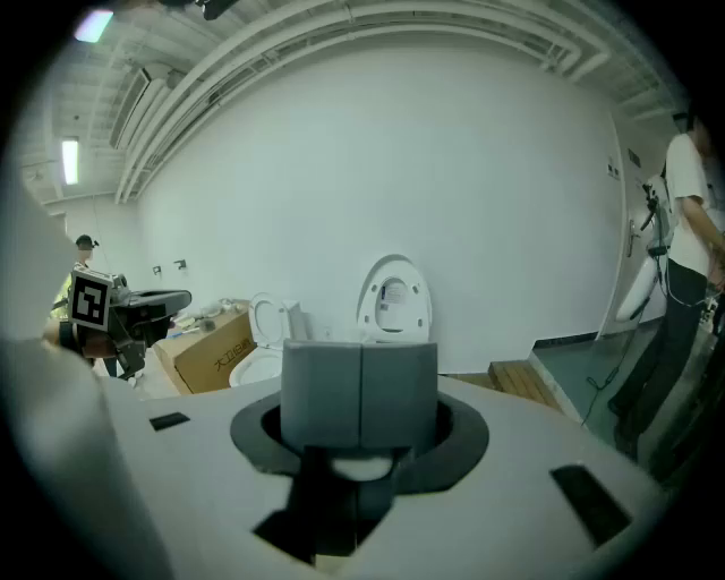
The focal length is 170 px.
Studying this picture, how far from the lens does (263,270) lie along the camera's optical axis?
4.127ft

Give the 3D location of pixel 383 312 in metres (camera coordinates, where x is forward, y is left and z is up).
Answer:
(1.023, -0.127, -0.153)

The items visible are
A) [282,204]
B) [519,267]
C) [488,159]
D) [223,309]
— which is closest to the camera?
[488,159]

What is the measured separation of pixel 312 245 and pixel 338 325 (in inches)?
23.98

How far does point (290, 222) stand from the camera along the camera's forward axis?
1.090 meters

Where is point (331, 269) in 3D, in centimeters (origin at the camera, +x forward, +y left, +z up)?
(112.8, 20.9, 11.9)

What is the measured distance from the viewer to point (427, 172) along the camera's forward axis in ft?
2.706

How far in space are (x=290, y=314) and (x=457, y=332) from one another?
113.6 centimetres

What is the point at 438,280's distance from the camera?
1.000 metres

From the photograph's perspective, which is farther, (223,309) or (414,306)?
(223,309)

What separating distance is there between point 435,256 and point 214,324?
1.538m

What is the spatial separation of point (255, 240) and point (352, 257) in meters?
0.811

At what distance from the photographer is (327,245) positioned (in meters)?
1.084

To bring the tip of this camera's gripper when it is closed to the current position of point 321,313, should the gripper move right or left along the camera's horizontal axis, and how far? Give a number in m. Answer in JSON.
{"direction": "left", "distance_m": 0.303}

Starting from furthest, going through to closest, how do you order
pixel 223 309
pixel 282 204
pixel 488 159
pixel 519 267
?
1. pixel 223 309
2. pixel 282 204
3. pixel 519 267
4. pixel 488 159

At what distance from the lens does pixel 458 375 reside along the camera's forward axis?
3.784ft

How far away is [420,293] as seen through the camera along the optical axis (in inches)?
35.62

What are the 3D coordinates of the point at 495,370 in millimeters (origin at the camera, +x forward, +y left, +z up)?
(1002, -983, -623)

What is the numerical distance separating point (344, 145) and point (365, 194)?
0.345 metres

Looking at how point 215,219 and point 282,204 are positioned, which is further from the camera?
point 215,219

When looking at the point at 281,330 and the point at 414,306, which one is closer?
the point at 414,306

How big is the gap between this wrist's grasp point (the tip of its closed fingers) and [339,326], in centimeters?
118.4

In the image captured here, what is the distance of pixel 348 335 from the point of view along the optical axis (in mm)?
1261

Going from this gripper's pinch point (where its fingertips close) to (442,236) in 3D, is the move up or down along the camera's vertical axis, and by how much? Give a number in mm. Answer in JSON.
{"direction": "up", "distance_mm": 347}

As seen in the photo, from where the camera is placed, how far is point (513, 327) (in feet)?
3.180

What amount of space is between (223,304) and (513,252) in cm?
221.1

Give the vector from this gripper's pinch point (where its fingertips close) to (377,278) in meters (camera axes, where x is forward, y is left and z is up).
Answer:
(0.870, -0.095, 0.103)
